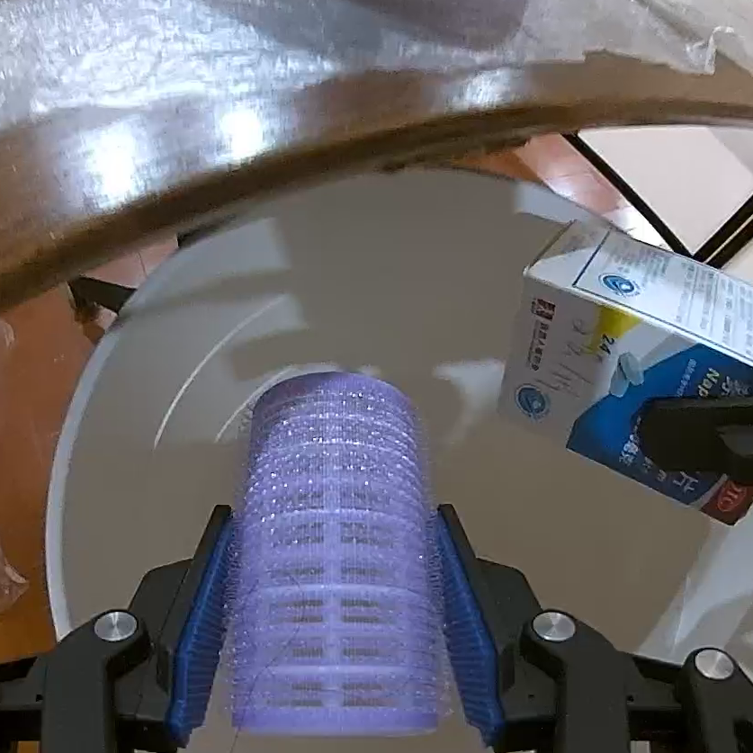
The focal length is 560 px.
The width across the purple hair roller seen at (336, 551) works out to 3.7 cm.
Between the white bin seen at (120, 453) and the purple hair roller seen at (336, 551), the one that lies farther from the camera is the white bin.
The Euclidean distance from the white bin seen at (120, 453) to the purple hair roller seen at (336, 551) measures 8.7 cm.
